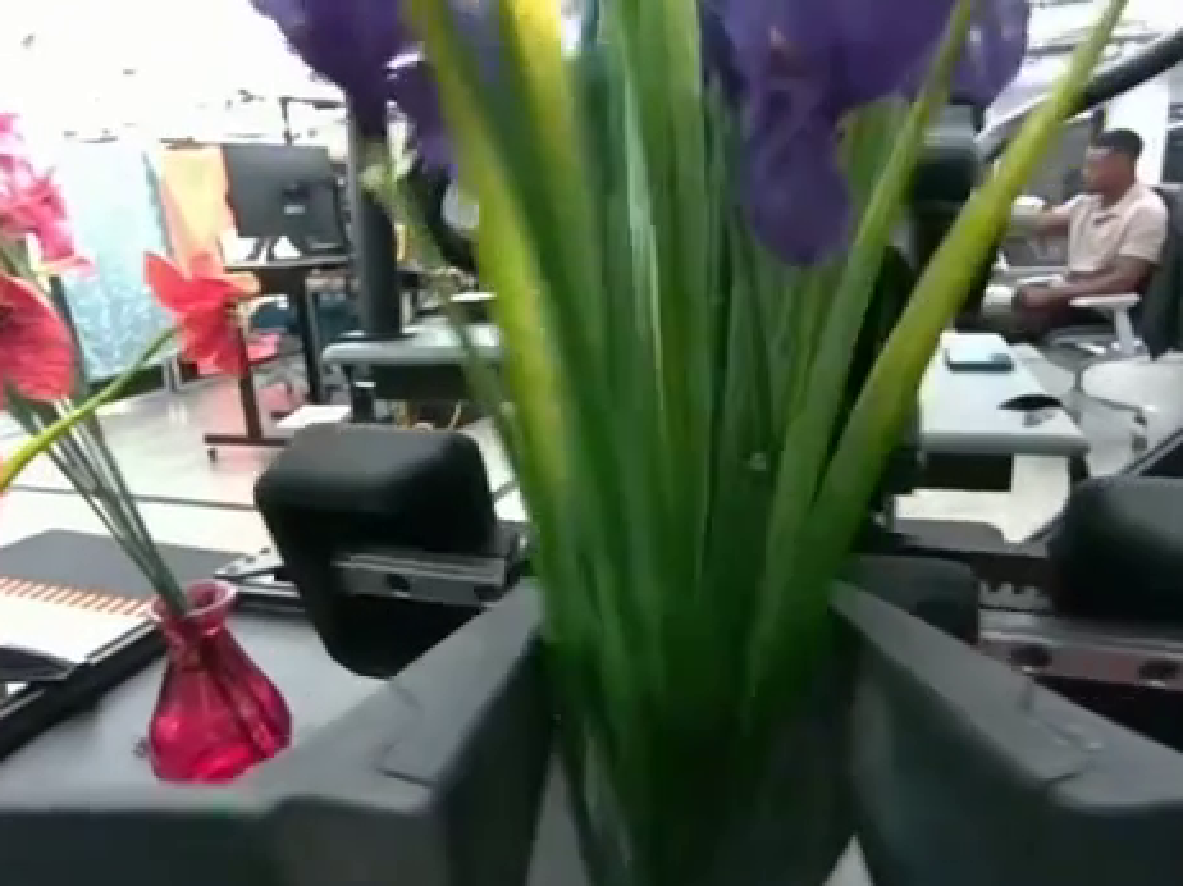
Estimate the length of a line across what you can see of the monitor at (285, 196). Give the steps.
Real size ≈ 41.4 cm
Opposite edges: (285, 147), (285, 236)
Apparent size = 236 - 147 = 89 px
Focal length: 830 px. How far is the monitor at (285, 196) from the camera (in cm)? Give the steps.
Depth = focal length * real size / apparent size = 830 * 41.4 / 89 = 386.1 cm
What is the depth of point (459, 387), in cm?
90.8
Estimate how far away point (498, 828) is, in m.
0.078
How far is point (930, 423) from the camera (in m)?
0.801
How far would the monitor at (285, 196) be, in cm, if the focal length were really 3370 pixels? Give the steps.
Depth = focal length * real size / apparent size = 3370 * 41.4 / 89 = 1567.6 cm
